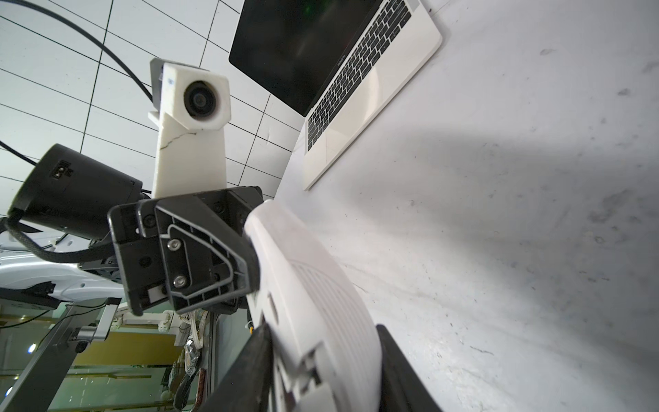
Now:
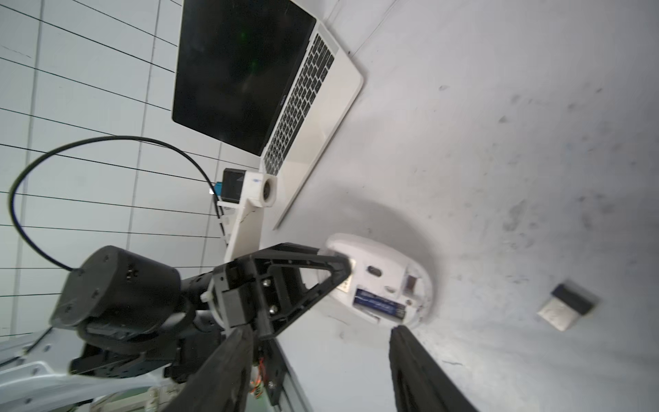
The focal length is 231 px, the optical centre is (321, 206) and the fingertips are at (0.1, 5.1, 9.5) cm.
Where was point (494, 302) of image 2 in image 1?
[553, 297]
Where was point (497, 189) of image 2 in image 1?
[592, 172]
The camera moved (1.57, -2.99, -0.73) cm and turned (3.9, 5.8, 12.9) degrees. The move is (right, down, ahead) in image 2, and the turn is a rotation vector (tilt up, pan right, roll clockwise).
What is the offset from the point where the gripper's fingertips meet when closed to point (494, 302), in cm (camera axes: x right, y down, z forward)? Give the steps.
Match in image 1: (553, 297)
Lens distortion: small
With the camera's turn undone = (553, 297) rotated by (-3.9, -5.8, -12.9) degrees = (529, 258)
Parallax in y = 258 - 302 = -44 px
Pixels from centre = 258 - 206 = 52 px
Depth = (focal length × move down - pixels from centre × move ahead) / parallax = (231 × (-2.99) - 52 × (-0.73)) / (-44) = (-690.69 - (-37.96)) / (-44) = -652.73 / (-44) = 14.8 cm
Right of the camera ≈ 11.2 cm
Down from the camera ≈ 5.8 cm
Offset = (right, down, depth) - fingertips = (11.2, 5.8, 14.8) - (0.1, 5.1, 9.5) = (11.1, 0.7, 5.3) cm
If I closed now, would that point be between the fingertips? no
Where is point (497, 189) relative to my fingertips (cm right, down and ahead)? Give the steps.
Match in image 1: (592, 172)
Lens distortion: small
With the camera's turn undone = (592, 172) rotated by (-3.9, -5.8, -12.9) degrees = (528, 140)
Parallax in y = 140 - 189 = -49 px
Pixels from centre = 140 - 206 = -66 px
Depth = (focal length × move down - pixels from centre × move ahead) / parallax = (231 × (-2.99) - (-66) × (-0.73)) / (-49) = (-690.69 - 48.18) / (-49) = -738.87 / (-49) = 15.1 cm
Right of the camera = (x - centre x) × depth / focal length = (497 - 321) × 15.1 / 231 = 11.5 cm
Down from the camera = (y - centre y) × depth / focal length = (189 - 206) × 15.1 / 231 = -1.1 cm
Offset = (right, down, depth) - fingertips = (11.5, -1.1, 15.1) - (0.1, 5.1, 9.5) = (11.4, -6.2, 5.6) cm
If I closed now, would that point be between the fingertips? no
